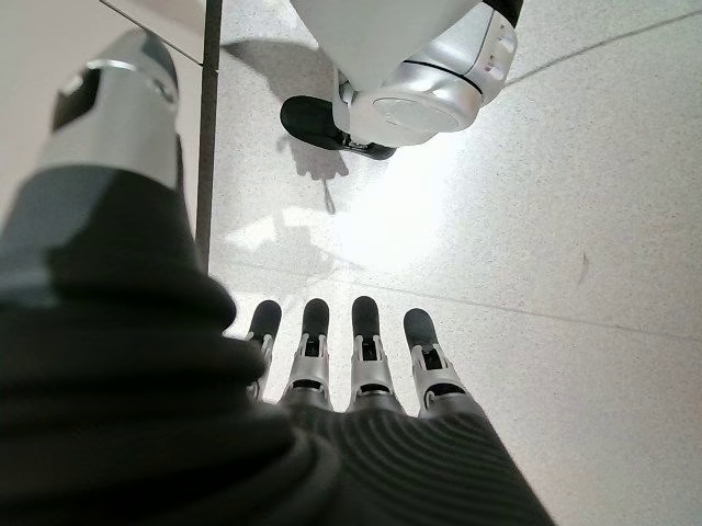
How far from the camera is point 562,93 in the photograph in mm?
521

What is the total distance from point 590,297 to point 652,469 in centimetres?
34.5

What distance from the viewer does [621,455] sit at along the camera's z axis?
61.6cm

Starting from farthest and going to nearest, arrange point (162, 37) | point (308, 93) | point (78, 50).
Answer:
1. point (308, 93)
2. point (162, 37)
3. point (78, 50)

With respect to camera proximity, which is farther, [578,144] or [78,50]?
[578,144]

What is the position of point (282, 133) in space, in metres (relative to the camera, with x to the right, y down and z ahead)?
(-0.070, -0.171, 0.535)

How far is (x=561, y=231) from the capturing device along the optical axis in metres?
0.556

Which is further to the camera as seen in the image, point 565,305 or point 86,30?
point 565,305

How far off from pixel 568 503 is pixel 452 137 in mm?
682

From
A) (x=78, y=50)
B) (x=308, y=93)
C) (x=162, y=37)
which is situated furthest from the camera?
(x=308, y=93)

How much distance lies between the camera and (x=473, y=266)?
0.574 meters

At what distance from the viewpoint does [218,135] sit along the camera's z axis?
21.06 inches

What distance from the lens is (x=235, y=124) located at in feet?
1.739

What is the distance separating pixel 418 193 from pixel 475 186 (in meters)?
0.088

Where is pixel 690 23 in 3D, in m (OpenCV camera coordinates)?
(0.511, -0.310, 0.494)

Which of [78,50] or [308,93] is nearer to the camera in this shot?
[78,50]

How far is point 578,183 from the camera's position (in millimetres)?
541

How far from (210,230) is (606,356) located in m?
0.683

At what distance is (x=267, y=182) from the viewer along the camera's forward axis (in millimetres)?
551

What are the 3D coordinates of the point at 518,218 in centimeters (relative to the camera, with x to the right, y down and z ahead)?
(30.3, -3.9, 55.7)

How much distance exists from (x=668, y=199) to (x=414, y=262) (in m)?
0.385

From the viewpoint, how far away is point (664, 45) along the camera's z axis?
501 millimetres

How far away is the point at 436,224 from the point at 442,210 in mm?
23
